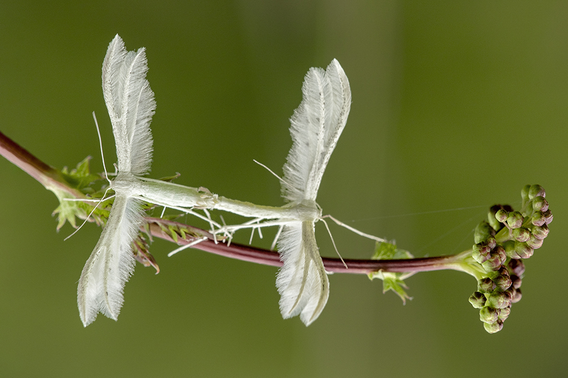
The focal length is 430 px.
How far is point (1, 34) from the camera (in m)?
0.057
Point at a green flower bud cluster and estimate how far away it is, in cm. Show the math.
Pixel: (507, 254)
Opposite edges: (483, 324), (532, 185)
Apparent size = sqrt((532 - 483)^2 + (324 - 185)^2) = 147 px
True size ≈ 1.3 cm
Depth = focal length * true size / apparent size = 430 * 1.3 / 147 = 3.8 cm
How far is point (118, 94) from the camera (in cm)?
3.8
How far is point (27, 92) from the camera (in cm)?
5.9
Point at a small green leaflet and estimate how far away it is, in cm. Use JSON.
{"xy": [389, 276], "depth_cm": 4.3}
